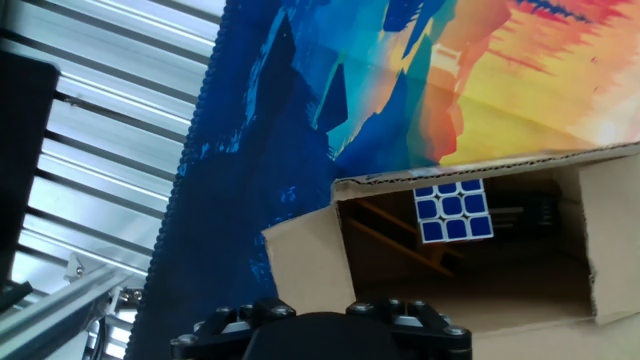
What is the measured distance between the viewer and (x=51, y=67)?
0.44 metres

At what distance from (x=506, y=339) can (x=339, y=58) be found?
11.07 inches

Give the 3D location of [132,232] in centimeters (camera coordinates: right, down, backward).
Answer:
(-19.2, 4.6, -45.4)

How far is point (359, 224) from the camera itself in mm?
419

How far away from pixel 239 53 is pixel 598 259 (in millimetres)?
344

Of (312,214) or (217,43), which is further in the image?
(217,43)

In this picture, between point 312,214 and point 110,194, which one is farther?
point 110,194

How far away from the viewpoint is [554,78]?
43.0 cm

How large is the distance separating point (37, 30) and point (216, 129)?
19.7 cm

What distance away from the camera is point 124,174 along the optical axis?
0.45 m

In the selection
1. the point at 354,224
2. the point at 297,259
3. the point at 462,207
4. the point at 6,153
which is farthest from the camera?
the point at 6,153

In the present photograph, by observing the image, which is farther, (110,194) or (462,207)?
(110,194)

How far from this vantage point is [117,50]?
0.44 m

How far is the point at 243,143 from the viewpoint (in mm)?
443

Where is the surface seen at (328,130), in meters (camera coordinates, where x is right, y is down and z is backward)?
(0.004, -0.055, -0.440)

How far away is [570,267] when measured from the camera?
0.40 m

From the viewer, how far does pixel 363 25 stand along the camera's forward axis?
0.43 metres

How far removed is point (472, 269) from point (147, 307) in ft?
1.06

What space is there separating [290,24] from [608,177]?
296 mm

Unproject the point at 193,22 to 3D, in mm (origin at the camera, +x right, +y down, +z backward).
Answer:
(-125, -157, -434)

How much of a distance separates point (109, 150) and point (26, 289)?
0.532 feet

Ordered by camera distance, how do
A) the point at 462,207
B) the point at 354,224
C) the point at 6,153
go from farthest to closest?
the point at 6,153
the point at 354,224
the point at 462,207

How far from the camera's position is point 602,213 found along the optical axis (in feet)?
0.97
